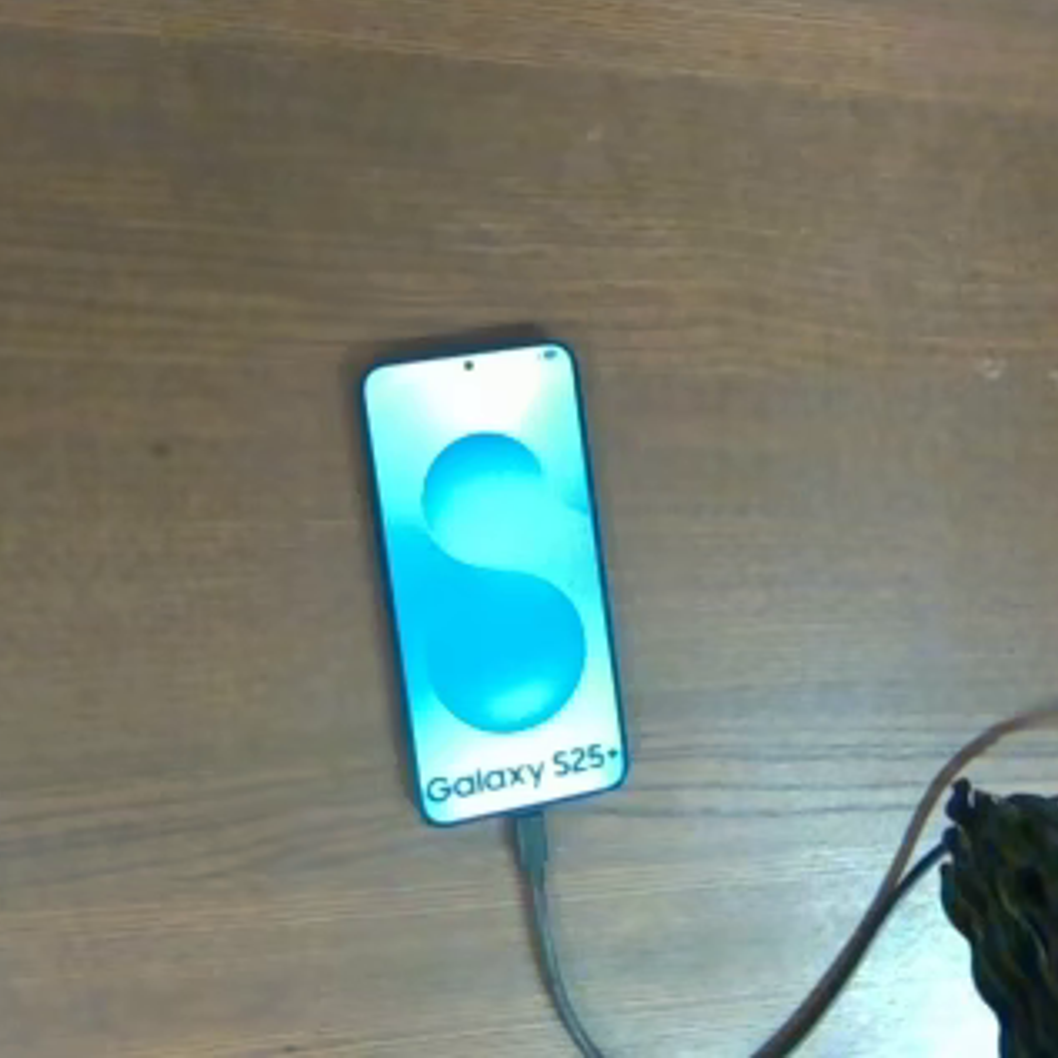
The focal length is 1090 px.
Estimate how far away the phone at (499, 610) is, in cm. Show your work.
Actual size ~ 15.7 cm
Edge pixels: (464, 351), (526, 808)
Size in the image = sqrt((526 - 464)**2 + (808 - 351)**2) = 461 px
Distance from the camera = focal length * actual size / size in the image = 1090 * 15.7 / 461 = 37.1 cm
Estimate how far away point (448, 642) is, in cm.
36.4
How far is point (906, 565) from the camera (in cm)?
41.4
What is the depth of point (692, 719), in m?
0.40
